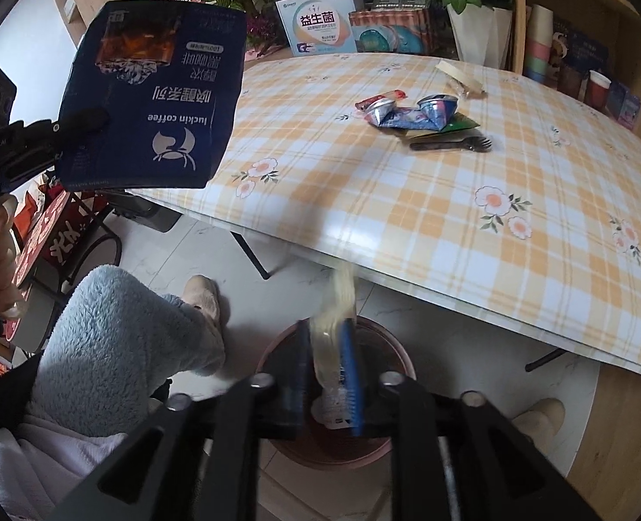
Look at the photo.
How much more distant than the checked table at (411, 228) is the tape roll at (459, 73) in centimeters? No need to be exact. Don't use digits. eight centimetres
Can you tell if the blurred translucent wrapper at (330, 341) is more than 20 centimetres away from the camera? no
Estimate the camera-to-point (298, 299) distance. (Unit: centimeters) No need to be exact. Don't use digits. seventy-seven centimetres
